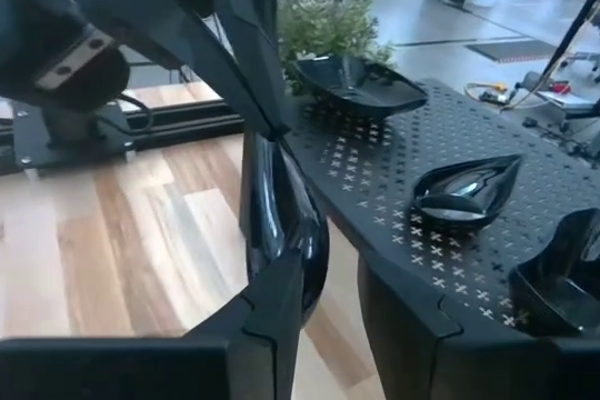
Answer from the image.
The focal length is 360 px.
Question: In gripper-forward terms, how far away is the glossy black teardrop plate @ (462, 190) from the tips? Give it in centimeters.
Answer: About 11.4 centimetres.

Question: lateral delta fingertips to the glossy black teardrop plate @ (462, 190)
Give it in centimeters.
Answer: Right: 9.1 centimetres.

